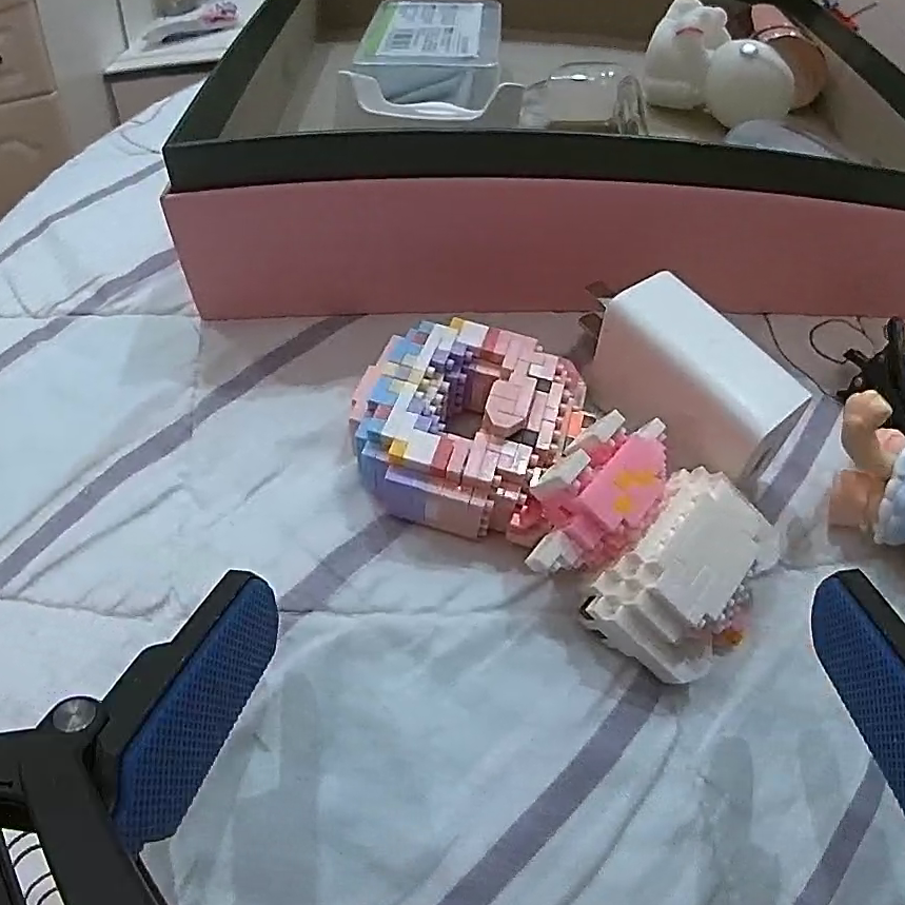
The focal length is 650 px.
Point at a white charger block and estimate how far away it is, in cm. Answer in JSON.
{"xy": [668, 358], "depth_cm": 14.3}
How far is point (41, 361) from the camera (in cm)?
15.7
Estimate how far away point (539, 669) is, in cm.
12.6
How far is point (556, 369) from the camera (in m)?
0.155
